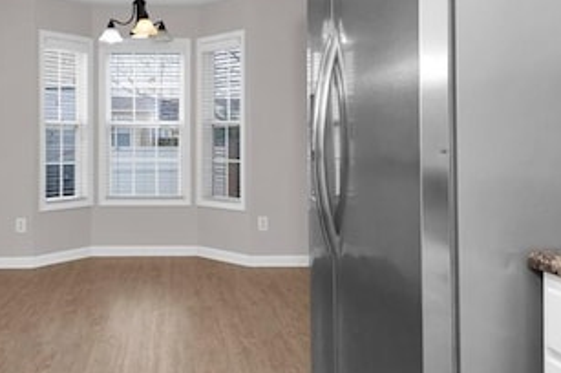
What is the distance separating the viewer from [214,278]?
5.02 metres

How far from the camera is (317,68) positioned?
7.02 feet

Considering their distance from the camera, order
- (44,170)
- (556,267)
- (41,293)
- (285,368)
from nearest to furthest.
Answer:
(556,267) < (285,368) < (41,293) < (44,170)

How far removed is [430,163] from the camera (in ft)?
4.75

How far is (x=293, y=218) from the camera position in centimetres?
555

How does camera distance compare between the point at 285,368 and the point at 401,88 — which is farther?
the point at 285,368

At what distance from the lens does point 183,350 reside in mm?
3357

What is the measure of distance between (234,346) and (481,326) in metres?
2.14

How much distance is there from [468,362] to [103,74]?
486cm

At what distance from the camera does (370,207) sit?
5.53 ft

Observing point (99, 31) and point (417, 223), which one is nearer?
point (417, 223)

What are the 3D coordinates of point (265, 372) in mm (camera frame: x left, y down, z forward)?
(90, 913, 3111)

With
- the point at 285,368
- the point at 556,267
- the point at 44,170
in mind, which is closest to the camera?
the point at 556,267

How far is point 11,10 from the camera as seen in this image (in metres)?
4.92

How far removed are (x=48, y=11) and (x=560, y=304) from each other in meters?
4.88

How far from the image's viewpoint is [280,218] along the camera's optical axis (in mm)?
5557

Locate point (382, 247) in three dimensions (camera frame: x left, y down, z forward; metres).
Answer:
(-0.25, 0.15, 1.64)

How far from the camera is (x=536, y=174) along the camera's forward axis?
4.95ft

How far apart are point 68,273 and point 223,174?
1.72 meters

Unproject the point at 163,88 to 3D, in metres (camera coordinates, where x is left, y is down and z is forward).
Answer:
(1.15, -0.96, 5.78)

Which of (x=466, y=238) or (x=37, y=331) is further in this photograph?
(x=37, y=331)

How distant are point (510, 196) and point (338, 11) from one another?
2.47ft

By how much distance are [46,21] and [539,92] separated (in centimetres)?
467
